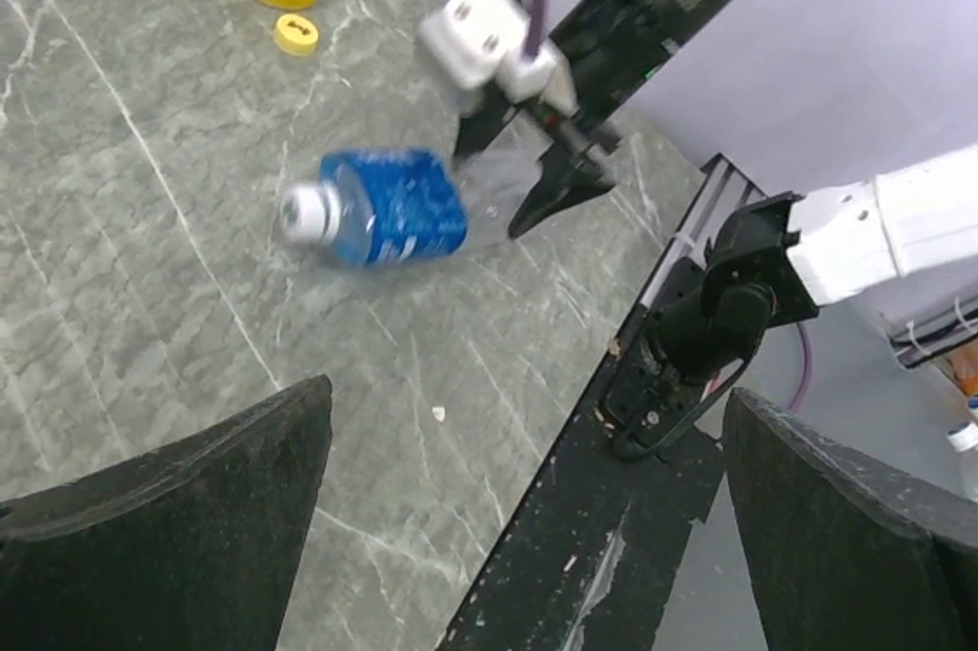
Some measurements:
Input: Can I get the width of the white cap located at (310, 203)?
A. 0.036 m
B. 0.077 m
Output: A
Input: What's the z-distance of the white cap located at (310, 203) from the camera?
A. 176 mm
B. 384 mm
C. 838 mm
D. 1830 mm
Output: B
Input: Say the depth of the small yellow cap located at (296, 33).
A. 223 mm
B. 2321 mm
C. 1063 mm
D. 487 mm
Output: D
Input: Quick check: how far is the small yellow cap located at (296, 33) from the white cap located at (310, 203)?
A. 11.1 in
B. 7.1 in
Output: B
